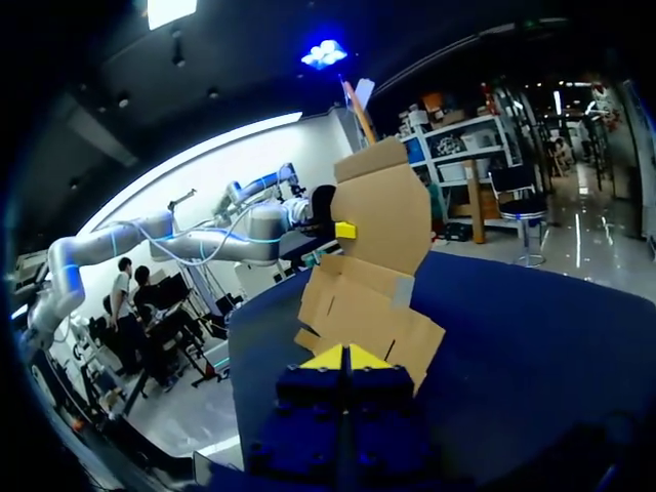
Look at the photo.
**Question:** Find the distance between the box at (359, 309) and the camera.
**Answer:** ~0.34 metres.

**Question:** Find the distance between the spot at (315, 91) and the camera.
**Answer:** ~2.83 metres.

**Question:** Find the distance between the spot at (197, 165) and the camera.
**Answer:** ~2.43 metres.

**Question:** Find the distance between the spot at (202, 341) and the camera.
**Answer:** ~2.06 metres.

**Question:** Find the distance between the spot at (318, 136) and the camera.
**Answer:** ~3.24 metres.

**Question:** Find the distance between the spot at (354, 147) and the camera.
**Answer:** ~3.34 metres.

